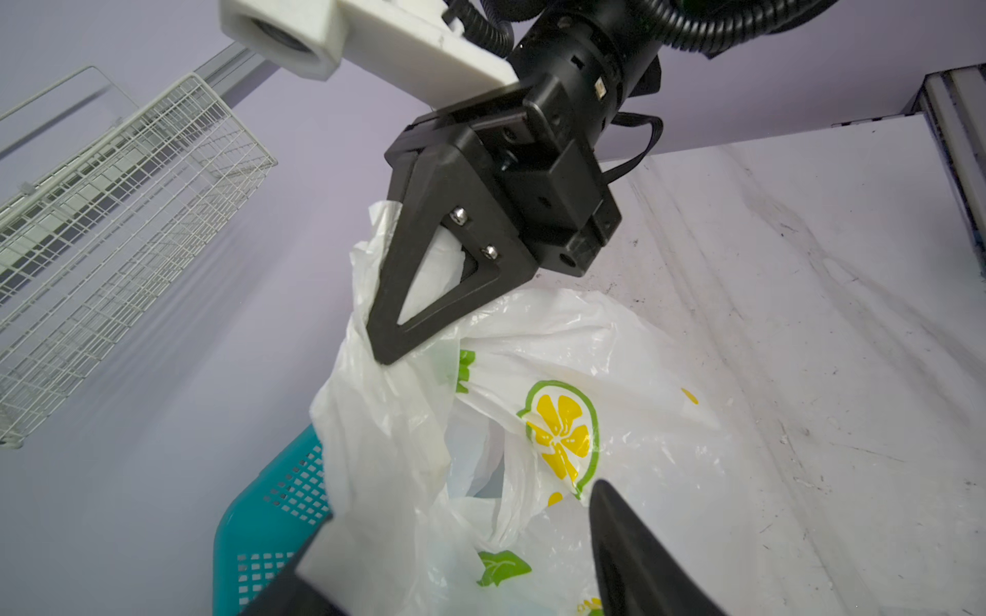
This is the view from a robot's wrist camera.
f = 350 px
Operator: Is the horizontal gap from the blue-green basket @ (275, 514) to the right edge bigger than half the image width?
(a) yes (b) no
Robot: (a)
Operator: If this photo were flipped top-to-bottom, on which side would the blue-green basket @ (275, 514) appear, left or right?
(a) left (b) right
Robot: (a)
